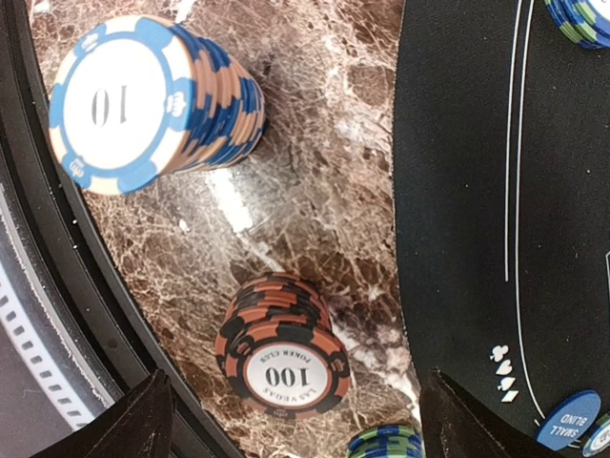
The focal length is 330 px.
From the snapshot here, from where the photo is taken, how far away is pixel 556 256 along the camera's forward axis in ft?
0.350

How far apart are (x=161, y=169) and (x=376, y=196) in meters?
0.076

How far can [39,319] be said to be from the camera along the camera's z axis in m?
0.143

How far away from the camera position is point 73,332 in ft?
0.469

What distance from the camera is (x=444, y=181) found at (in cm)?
10.7

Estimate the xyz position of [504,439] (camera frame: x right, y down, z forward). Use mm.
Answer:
(47, 47, 52)

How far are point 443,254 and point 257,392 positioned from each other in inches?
3.21

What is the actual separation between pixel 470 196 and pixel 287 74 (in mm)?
79

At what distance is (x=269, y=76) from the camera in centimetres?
10.7

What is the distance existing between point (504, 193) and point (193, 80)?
110mm

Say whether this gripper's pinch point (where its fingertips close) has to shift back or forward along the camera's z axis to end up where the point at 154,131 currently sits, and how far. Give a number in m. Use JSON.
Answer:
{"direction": "back", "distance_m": 0.036}

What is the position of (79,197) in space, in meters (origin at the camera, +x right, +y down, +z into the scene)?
(-0.098, -0.015, 0.126)

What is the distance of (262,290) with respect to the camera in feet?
0.359

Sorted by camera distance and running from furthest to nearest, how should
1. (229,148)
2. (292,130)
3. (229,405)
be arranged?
(229,405) → (292,130) → (229,148)

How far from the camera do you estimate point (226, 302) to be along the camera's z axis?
5.06 inches

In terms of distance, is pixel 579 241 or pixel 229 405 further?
pixel 229 405

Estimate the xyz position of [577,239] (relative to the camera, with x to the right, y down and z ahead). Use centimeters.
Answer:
(12.0, 0.4, 10.4)

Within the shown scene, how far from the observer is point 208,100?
0.208ft

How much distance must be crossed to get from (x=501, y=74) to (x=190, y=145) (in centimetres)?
11.0

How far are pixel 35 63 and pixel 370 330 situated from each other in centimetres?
20.4

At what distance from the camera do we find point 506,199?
0.345 ft

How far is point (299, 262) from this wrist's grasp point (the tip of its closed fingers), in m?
0.048

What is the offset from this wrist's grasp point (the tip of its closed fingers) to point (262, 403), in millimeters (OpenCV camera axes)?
(-12, 6, 4)

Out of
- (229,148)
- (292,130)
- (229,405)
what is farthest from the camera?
(229,405)

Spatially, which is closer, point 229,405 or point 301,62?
point 301,62

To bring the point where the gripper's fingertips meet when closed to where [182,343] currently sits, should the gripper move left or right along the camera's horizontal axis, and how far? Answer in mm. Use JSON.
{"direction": "left", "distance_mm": 52}

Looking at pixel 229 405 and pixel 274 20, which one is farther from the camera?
pixel 229 405
